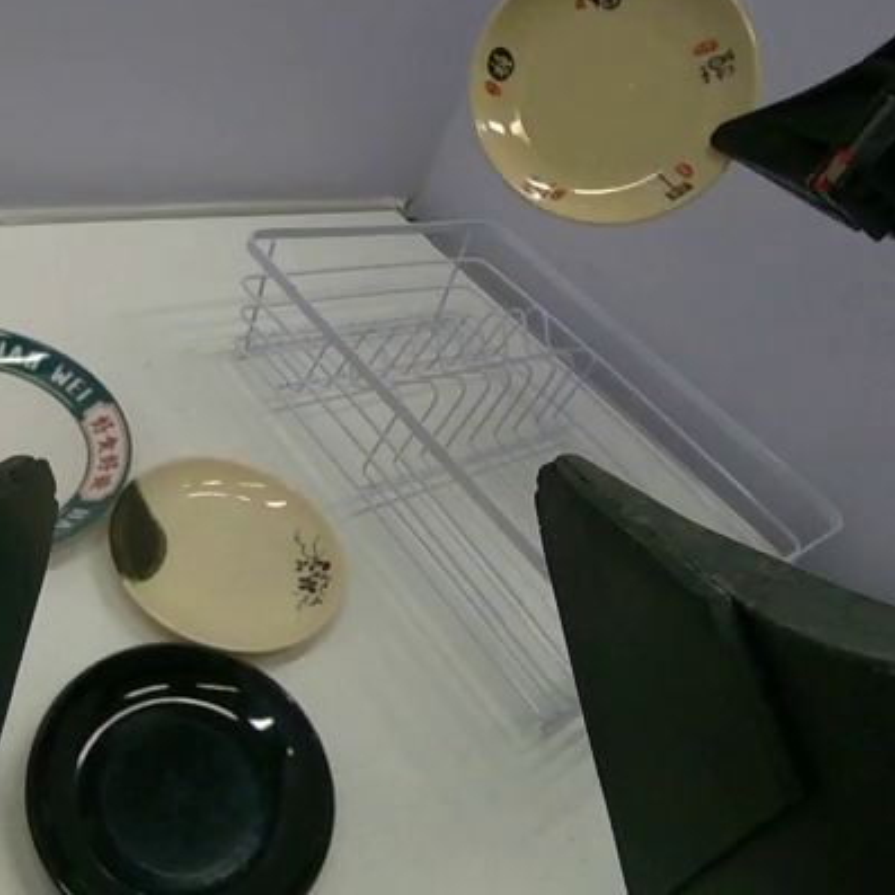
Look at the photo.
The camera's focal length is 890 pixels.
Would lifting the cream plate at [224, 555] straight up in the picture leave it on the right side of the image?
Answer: no
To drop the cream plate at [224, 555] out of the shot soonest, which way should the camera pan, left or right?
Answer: right
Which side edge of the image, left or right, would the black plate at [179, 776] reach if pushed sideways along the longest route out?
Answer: right
